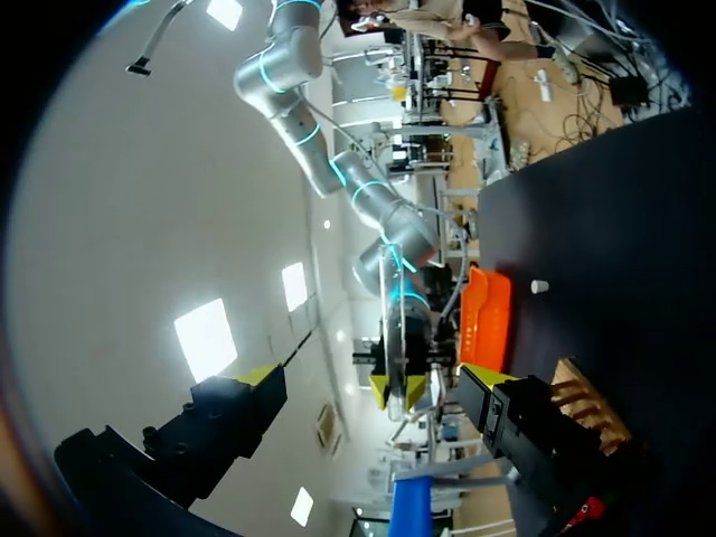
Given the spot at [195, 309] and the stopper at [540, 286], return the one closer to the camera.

The stopper at [540, 286], I think.

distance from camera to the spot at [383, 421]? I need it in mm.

Approximately 5077 mm.

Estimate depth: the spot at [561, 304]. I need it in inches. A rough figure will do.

Estimated at 11 in.

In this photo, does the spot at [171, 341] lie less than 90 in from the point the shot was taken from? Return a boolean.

True

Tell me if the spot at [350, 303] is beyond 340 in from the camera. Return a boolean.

False

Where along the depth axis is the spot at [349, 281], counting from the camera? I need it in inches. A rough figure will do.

The depth is 220 in.

